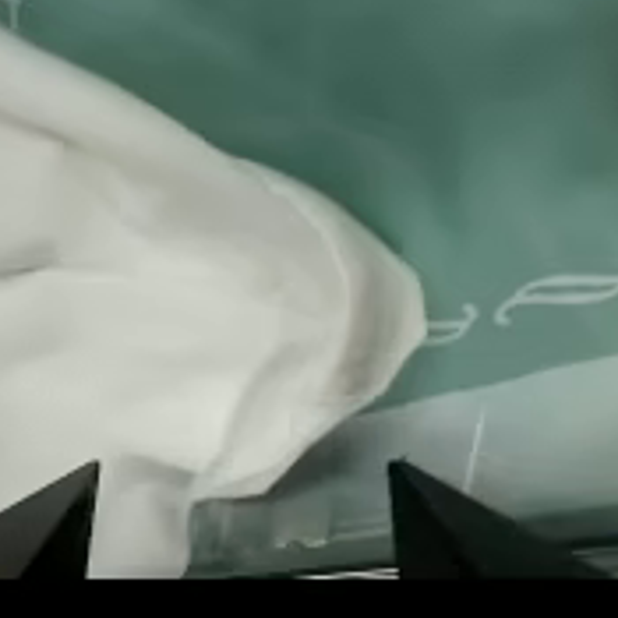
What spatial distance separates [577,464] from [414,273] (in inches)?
2.96

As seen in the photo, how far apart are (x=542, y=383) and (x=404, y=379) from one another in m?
0.037

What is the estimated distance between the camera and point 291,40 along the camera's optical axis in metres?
0.180

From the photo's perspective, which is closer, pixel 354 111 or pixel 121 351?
pixel 354 111

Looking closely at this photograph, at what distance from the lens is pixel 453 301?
0.212 m

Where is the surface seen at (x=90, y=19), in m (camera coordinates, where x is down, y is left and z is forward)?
(-0.068, 0.051, 0.188)

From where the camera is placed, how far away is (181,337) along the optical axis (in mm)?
246

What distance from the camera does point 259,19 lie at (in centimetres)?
17.9

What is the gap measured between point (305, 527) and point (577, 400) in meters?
0.111

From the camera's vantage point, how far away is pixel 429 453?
247 millimetres

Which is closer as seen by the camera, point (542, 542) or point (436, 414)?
point (542, 542)

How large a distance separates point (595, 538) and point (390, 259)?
11.1cm

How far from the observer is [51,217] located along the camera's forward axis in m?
0.228

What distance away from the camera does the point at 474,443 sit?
23.9 cm

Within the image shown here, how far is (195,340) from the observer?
245 millimetres

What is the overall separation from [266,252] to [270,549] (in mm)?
133

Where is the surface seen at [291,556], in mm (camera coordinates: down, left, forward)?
(92, 7, 299)

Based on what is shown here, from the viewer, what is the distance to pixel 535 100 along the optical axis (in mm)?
175

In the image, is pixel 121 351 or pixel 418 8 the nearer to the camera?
pixel 418 8

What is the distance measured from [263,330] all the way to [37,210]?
0.242ft

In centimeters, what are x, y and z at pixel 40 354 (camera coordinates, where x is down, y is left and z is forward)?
(1.6, 9.1, 26.8)
